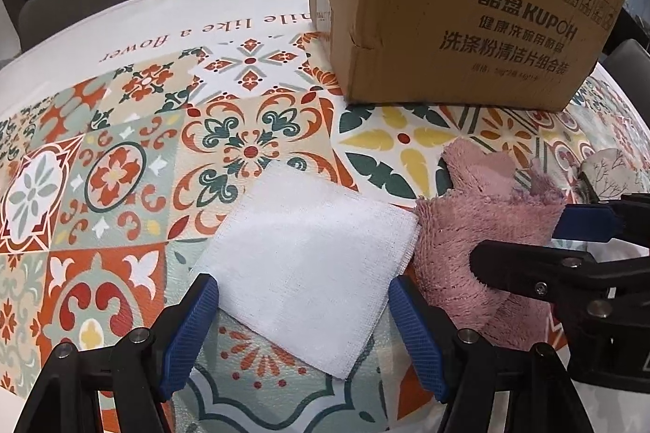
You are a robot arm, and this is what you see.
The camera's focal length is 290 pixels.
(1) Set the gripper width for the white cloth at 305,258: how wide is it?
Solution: I'd put it at 82 mm.
